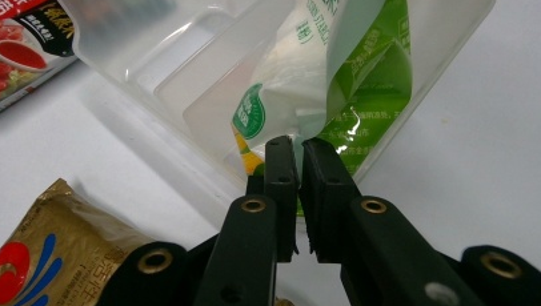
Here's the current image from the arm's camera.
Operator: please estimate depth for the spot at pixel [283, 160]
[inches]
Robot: 3.6 inches
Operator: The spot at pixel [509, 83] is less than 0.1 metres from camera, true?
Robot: No
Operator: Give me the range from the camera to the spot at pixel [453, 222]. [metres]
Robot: 0.170 metres
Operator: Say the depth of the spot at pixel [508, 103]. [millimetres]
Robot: 202 millimetres
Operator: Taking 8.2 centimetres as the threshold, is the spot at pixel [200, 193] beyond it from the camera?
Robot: Yes
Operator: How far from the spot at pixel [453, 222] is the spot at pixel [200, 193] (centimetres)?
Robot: 15.9 centimetres
